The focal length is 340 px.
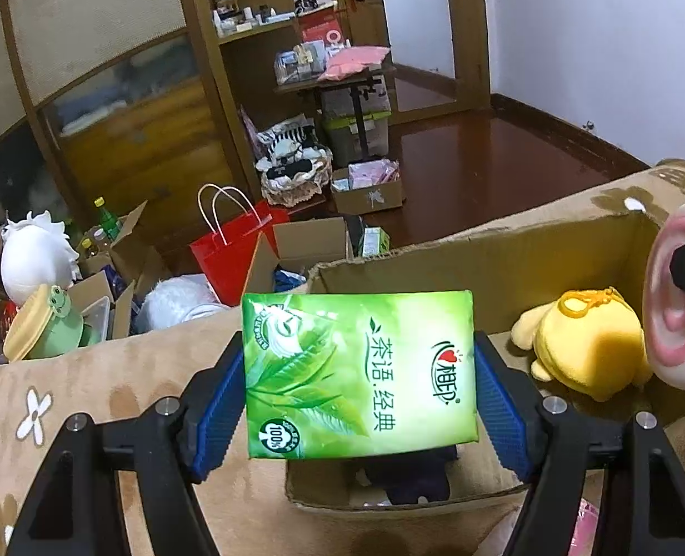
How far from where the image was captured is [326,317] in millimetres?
99

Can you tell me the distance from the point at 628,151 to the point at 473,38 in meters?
1.10

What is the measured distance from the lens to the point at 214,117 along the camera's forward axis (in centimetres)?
98.5

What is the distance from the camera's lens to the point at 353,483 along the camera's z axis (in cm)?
20.7

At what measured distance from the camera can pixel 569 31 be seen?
40.59 inches

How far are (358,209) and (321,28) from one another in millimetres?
873

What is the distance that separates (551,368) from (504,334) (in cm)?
6.4

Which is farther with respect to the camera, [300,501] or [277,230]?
[277,230]

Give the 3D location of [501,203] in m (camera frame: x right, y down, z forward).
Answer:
(0.600, -0.272, 1.172)

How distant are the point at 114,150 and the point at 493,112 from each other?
2079 millimetres

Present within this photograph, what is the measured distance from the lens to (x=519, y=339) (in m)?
0.23

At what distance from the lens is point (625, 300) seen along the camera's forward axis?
20.8 centimetres

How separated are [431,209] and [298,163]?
1.649 ft

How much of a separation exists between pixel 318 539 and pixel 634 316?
27.0cm

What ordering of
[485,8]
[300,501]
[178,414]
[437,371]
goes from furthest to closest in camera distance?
[485,8], [300,501], [437,371], [178,414]

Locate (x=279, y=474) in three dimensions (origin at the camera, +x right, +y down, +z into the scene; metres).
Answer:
(-0.048, 0.147, 0.223)

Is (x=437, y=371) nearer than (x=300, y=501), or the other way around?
(x=437, y=371)

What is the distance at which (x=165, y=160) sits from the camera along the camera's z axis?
1091mm

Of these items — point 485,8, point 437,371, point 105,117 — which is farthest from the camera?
point 485,8

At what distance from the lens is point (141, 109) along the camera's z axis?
0.95 metres

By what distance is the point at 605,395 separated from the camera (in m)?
0.17

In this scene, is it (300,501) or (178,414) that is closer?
(178,414)

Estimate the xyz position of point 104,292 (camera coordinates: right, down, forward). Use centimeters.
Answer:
(-56.5, 4.8, 67.1)
